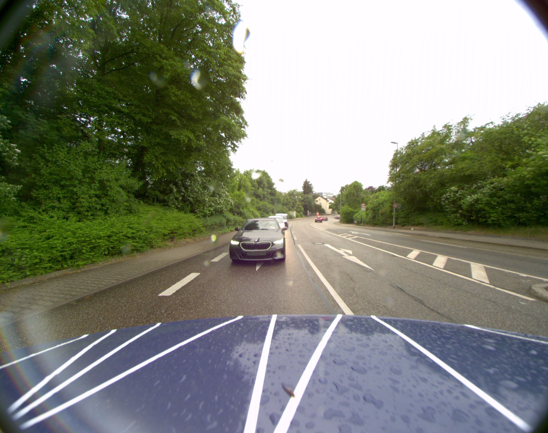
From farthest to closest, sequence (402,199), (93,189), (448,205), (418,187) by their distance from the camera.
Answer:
(402,199)
(418,187)
(448,205)
(93,189)

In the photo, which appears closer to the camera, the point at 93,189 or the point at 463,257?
the point at 93,189

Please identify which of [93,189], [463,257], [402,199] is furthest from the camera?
[402,199]

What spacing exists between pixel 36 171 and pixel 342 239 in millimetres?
14124

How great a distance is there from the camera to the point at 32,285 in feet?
14.6

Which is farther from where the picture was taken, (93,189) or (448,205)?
(448,205)

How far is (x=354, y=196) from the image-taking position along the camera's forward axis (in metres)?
48.1

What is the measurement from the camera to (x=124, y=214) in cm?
785

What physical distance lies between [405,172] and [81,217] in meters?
23.1

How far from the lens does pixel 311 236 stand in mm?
14757

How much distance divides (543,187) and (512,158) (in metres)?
2.78

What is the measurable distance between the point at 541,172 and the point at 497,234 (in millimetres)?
4641

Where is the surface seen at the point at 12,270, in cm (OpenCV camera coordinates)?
(-561, 110, 412)

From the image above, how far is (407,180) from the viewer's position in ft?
60.3

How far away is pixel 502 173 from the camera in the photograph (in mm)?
12232

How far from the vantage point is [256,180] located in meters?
50.4

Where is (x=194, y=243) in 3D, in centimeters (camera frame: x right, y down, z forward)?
(-452, 136, 1080)

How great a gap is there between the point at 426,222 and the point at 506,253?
37.0 feet

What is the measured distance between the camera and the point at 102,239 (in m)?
5.77

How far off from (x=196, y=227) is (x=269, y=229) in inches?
198

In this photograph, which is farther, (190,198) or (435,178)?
(435,178)

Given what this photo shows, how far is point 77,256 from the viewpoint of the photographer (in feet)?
17.4

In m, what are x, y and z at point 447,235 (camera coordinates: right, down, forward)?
(13.67, 1.35, 15.29)
